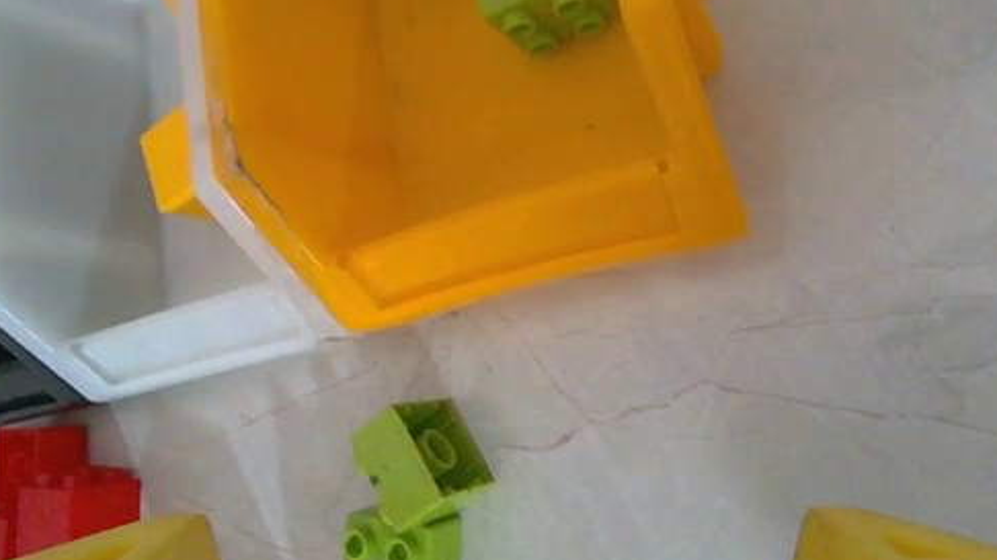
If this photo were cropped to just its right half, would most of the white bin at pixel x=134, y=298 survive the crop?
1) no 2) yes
1

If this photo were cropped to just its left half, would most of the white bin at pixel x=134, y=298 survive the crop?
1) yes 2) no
1

